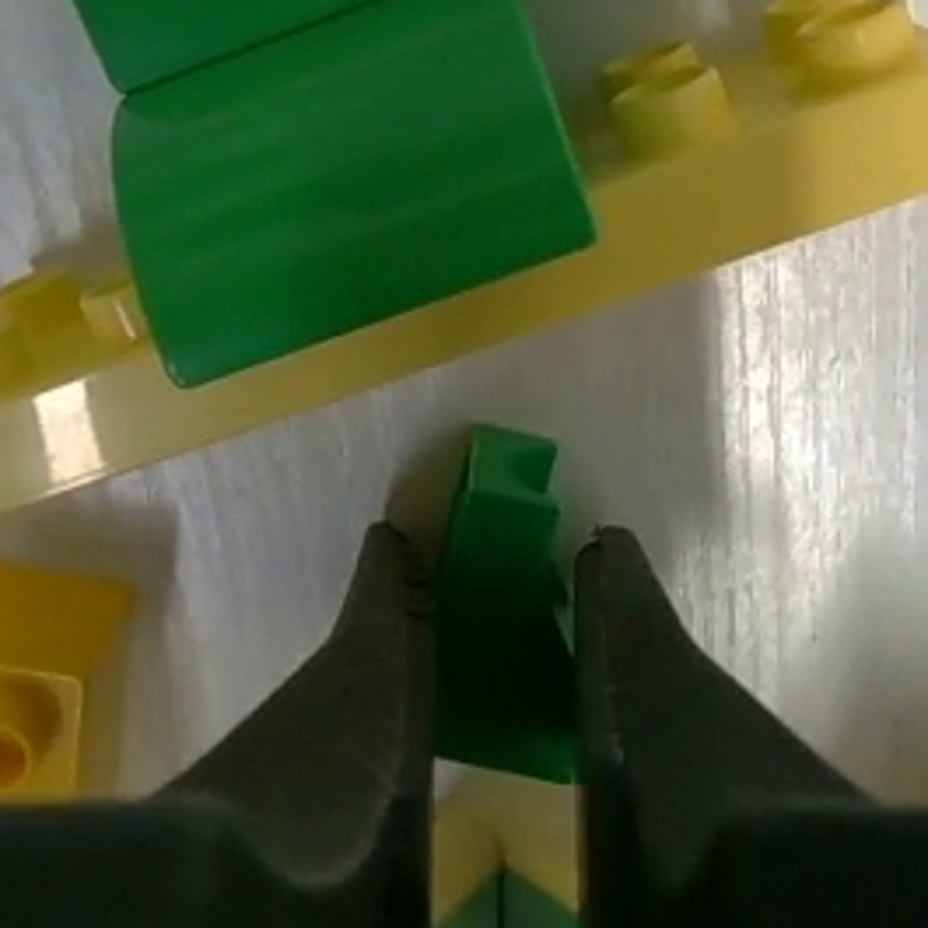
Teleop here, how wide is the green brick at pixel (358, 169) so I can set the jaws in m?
My estimate is 0.022 m.

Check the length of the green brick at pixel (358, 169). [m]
It comes to about 0.032 m.

